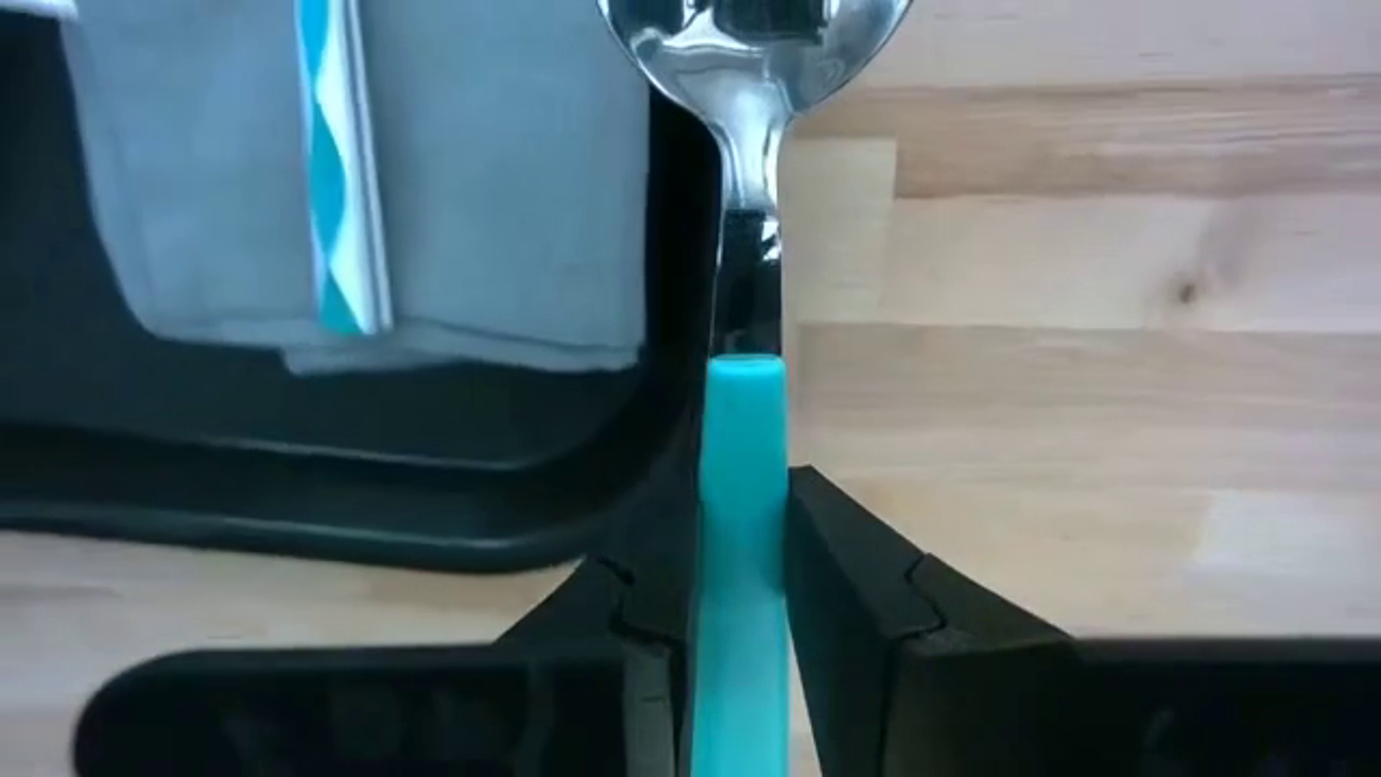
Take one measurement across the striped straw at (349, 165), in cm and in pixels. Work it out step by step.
Physical span ≈ 1.3 cm
Opposite edges: (310, 169), (372, 163)
Span in the image = √((372 - 310)² + (169 - 163)²) = 62 px
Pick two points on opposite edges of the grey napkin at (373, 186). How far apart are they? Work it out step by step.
Physical span ≈ 13.1 cm
Opposite edges: (91, 186), (644, 186)
Span in the image = 644 - 91 = 553 px
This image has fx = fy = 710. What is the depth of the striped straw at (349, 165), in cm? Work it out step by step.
Distance from the camera = focal length × physical span / span in the image = 710 × 1.3 / 62 = 14.9 cm
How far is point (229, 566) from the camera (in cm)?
21.3
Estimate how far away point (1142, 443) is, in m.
0.18
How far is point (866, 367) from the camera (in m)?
0.18
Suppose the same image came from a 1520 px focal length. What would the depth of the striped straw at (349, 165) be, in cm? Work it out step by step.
Distance from the camera = focal length × physical span / span in the image = 1520 × 1.3 / 62 = 31.9 cm
